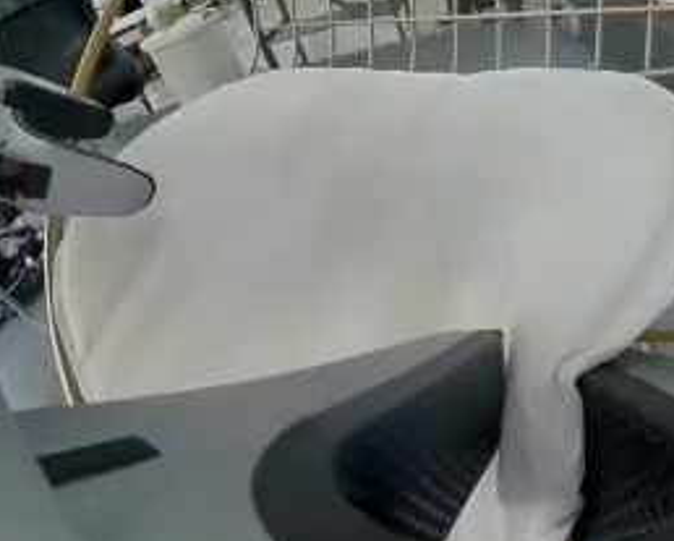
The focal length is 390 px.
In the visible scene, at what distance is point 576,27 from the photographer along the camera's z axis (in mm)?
958

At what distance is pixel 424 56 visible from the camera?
134.8cm

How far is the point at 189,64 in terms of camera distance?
1391mm

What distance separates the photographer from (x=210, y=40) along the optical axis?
54.16 inches

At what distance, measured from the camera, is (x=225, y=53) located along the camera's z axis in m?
1.46

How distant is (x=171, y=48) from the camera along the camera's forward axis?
4.433ft
